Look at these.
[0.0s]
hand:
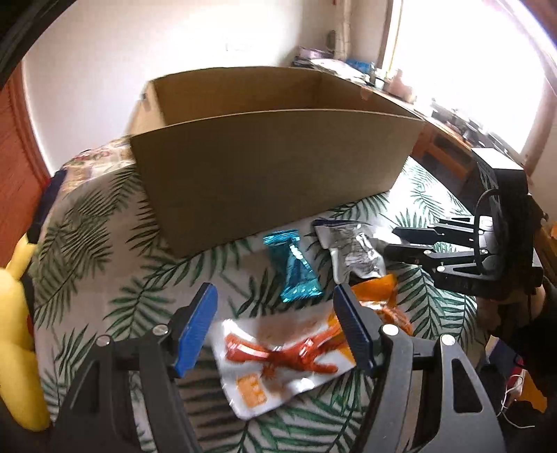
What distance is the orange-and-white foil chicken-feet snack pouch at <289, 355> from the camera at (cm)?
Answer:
12.3 cm
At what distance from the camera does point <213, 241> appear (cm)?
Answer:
18.3 cm
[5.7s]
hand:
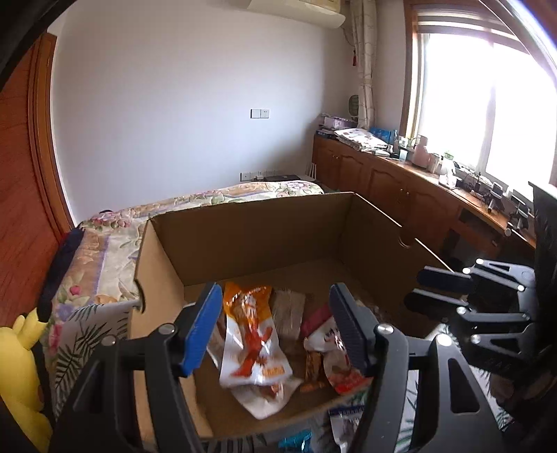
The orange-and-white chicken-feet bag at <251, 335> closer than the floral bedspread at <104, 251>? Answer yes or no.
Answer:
Yes
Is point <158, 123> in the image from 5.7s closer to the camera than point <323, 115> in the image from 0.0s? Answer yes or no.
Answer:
No
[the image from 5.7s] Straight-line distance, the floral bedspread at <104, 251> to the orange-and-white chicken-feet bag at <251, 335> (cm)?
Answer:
79.6 cm
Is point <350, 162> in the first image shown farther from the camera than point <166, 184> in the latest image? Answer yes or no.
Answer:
No
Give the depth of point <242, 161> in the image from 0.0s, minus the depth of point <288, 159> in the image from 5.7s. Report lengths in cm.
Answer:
-191.0 cm
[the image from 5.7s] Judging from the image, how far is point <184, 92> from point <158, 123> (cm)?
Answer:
32.4 cm
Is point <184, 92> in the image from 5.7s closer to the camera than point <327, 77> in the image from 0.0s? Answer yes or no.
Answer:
No
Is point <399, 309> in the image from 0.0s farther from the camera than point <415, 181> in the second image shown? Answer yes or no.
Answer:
No
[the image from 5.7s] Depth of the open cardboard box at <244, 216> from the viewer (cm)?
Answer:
27.2 cm
